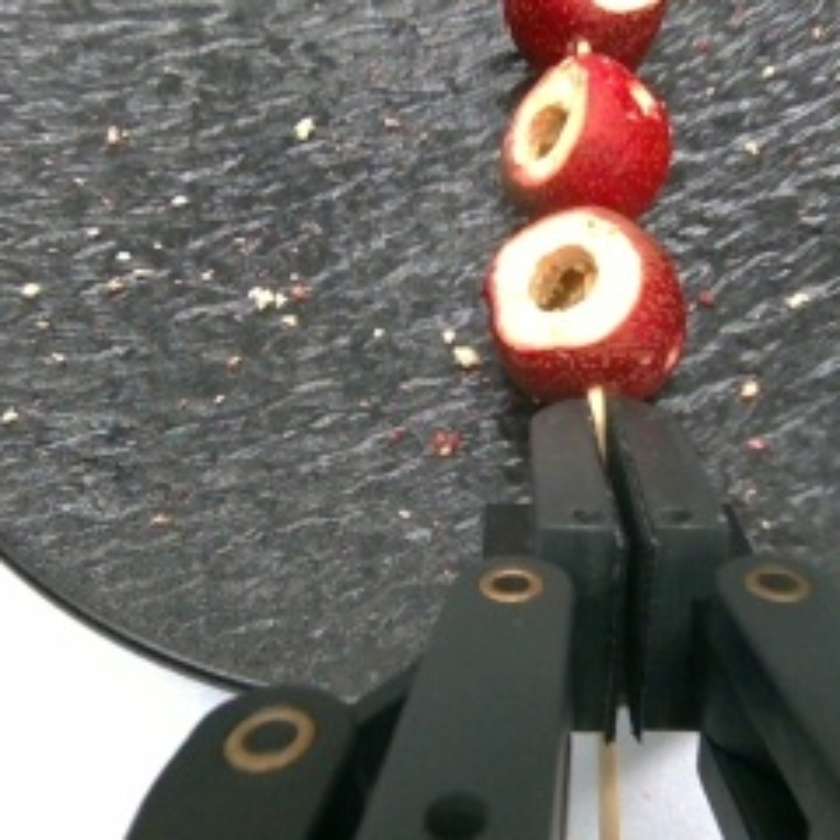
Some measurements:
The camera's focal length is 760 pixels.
The horizontal direction the hollowed red fruit at (586, 302) must move in the image to reach the matt black plate at (169, 439) is left.
In this shot, the vertical image direction of the hollowed red fruit at (586, 302) with respect to the matt black plate at (169, 439) is up.
